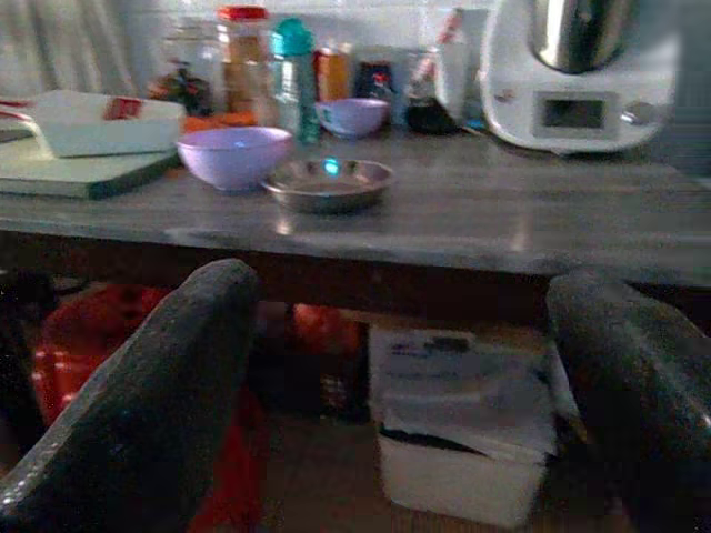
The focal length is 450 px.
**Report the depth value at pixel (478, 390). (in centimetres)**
85

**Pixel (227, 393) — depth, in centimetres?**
8

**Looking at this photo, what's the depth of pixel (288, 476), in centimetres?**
98

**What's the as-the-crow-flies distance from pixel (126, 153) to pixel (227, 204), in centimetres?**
27

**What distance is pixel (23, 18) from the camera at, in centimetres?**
103

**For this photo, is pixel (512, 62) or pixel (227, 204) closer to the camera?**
pixel (227, 204)

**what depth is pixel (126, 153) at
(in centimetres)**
65

